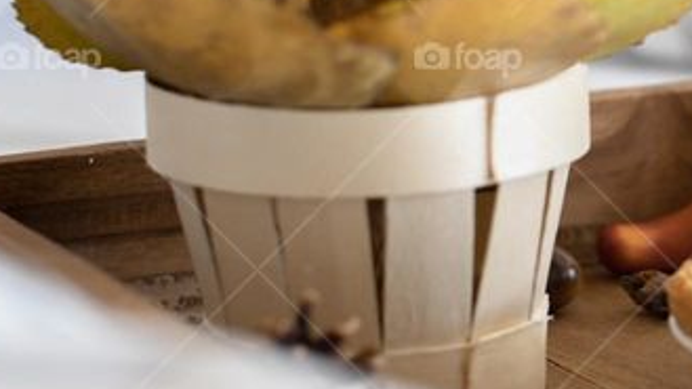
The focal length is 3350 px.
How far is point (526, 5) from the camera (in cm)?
79.8
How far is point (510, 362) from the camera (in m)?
0.861
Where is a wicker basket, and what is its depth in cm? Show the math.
Position in the image: (383, 226)
Endpoints: (148, 162), (547, 259)
Size in pixels = sqrt((547 - 148)**2 + (259 - 162)**2) = 411 px
Physical size ~ 10.2 cm
Distance from the camera = focal length * physical size / size in pixels = 3350 * 10.2 / 411 = 83.1 cm
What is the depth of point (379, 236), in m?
0.821
